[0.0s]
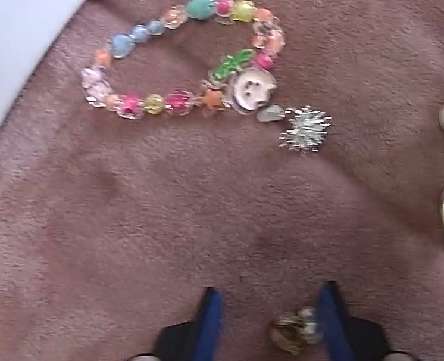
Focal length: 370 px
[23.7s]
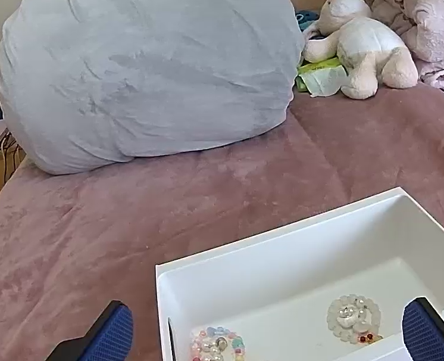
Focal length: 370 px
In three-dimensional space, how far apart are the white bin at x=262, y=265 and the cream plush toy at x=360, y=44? approximately 69.8cm
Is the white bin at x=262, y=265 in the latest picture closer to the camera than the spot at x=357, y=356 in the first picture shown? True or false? false
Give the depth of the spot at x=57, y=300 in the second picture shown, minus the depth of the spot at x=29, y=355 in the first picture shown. 31.8cm
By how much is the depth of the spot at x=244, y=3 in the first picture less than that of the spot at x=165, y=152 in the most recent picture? 58.9cm
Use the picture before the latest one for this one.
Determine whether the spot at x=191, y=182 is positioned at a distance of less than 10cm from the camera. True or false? false
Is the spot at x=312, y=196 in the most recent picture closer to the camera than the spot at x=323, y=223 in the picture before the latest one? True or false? false
